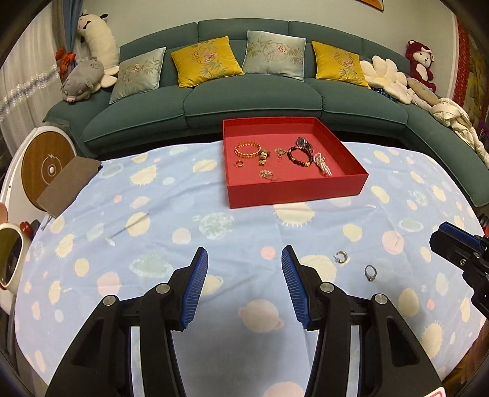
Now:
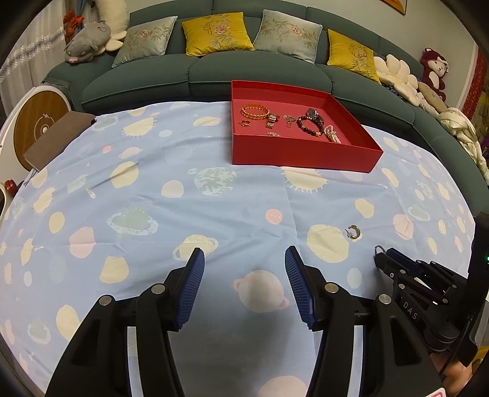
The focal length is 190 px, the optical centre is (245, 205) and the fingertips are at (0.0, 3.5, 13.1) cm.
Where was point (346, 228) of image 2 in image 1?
[333, 255]
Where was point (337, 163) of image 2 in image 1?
[325, 193]
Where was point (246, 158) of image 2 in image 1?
[241, 201]
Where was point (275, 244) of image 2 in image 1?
[270, 277]
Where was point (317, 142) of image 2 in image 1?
[302, 181]
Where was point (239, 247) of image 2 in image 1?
[240, 282]
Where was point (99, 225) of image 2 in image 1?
[123, 270]
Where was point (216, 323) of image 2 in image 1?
[224, 344]
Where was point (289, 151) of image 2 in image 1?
[280, 190]
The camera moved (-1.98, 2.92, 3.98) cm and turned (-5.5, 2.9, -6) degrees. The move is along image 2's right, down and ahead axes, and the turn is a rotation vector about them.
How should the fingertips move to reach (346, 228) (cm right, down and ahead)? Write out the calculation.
Same point in image 1: (333, 255)
Lens distortion: large, but it mostly cancels out here
Without the rotation = (333, 255) rotated by (5.5, -2.9, 6) degrees = (315, 243)
Shift in x = 315 - 346 = -31 px
Pixels from centre = 315 - 245 = 70 px
Depth = (focal length * move right - pixels from centre * move ahead) / shift = (190 * (-1.98) - 70 * 3.98) / (-31) = (-376.2 - 278.6) / (-31) = -654.8 / (-31) = 21.1 cm
Right of the camera ≈ 12.5 cm
Down from the camera ≈ 2.9 cm
From the fingertips = (right, down, depth) - fingertips = (12.5, 2.9, 21.1) - (0.0, 3.5, 13.1) = (12.5, -0.6, 8.0) cm
Would the fingertips close on that exact spot? no
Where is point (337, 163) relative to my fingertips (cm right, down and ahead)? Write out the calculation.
Same point in image 1: (325, 193)
Lens distortion: too large to triangulate
Depth ≈ 25.8 cm
Right of the camera ≈ 13.9 cm
Down from the camera ≈ -6.3 cm
From the fingertips = (right, down, depth) - fingertips = (13.9, -6.3, 25.8) - (0.0, 3.5, 13.1) = (13.9, -9.8, 12.7) cm
Would the fingertips close on that exact spot? no
